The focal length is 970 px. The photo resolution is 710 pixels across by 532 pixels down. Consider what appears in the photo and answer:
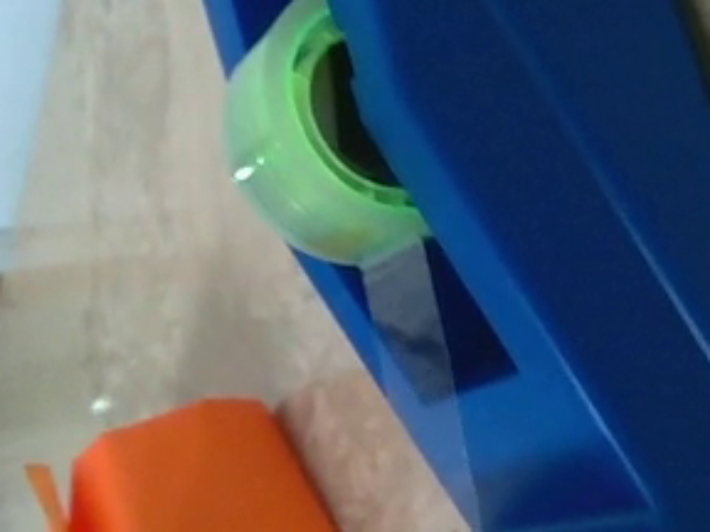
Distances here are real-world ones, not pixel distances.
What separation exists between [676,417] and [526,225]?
1.45 inches

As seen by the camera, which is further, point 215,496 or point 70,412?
point 70,412

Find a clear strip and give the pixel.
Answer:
[427, 365]

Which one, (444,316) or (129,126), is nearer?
(444,316)

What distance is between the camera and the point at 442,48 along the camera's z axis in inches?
5.60

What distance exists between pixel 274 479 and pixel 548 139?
0.208 metres

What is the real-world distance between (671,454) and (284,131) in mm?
75

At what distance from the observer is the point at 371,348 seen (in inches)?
6.84

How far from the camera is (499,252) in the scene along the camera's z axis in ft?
0.453

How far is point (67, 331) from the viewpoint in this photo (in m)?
0.580

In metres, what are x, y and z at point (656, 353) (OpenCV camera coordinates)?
(0.046, 0.013, 0.143)

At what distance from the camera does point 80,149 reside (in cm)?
50.7

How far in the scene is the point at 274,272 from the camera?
1.099 feet

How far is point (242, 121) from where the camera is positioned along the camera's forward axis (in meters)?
0.150

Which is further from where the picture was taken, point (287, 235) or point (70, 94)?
point (70, 94)

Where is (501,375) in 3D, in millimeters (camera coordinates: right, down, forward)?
(23, 17, 151)

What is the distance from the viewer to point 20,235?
64.0 centimetres
